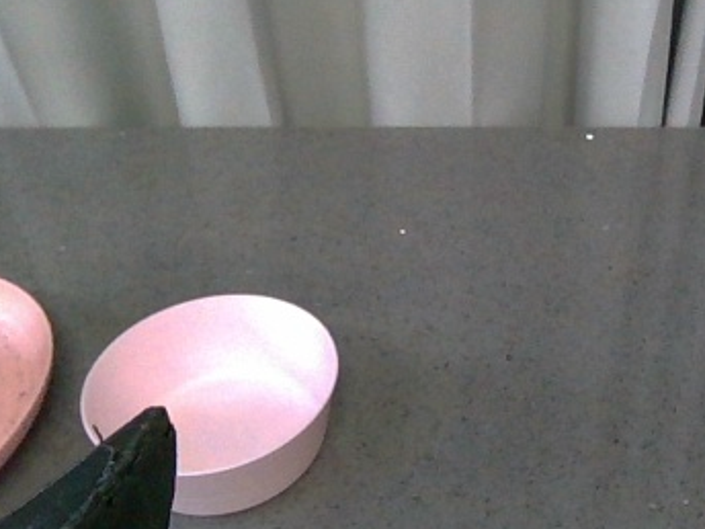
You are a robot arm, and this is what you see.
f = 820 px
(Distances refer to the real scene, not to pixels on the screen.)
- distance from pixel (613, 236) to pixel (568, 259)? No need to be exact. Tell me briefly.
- Best guess: 4 cm.
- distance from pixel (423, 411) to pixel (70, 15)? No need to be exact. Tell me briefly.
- Best guess: 49 cm.
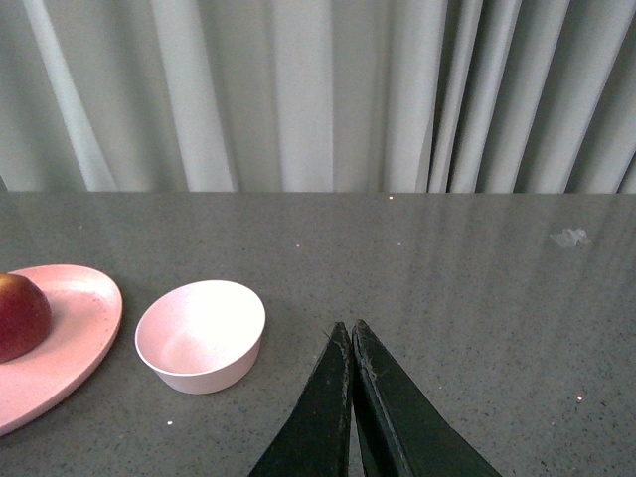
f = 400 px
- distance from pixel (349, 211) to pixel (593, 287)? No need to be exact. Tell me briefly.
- Best guess: 35 cm.
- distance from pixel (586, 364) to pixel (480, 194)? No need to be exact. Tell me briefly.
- Best guess: 37 cm.
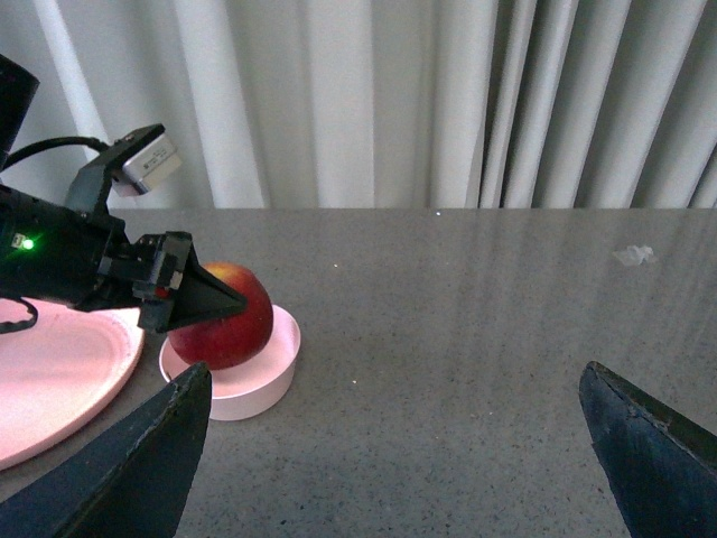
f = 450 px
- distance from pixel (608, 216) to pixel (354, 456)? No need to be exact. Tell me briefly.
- Best guess: 57 cm.
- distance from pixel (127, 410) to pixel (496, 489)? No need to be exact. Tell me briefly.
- Best guess: 30 cm.
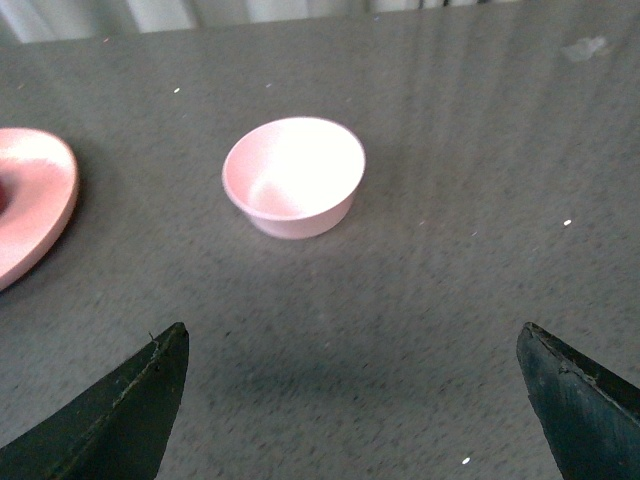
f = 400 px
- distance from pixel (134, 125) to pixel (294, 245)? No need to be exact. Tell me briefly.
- Best guess: 26 cm.
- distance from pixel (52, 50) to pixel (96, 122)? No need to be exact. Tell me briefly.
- Best guess: 22 cm.
